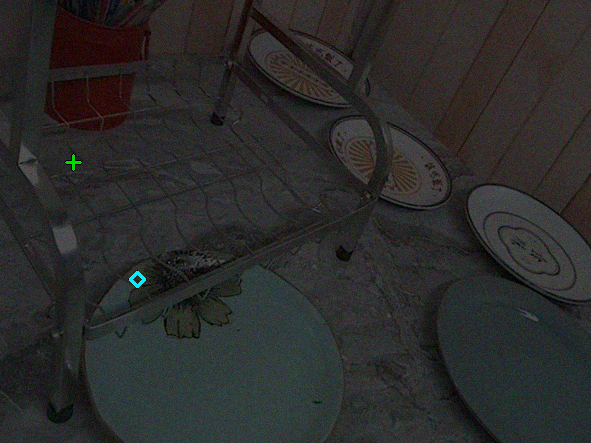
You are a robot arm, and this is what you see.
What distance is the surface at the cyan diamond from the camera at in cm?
47.4 cm

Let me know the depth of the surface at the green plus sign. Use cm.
57.3 cm

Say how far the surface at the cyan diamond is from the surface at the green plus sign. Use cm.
16.5 cm

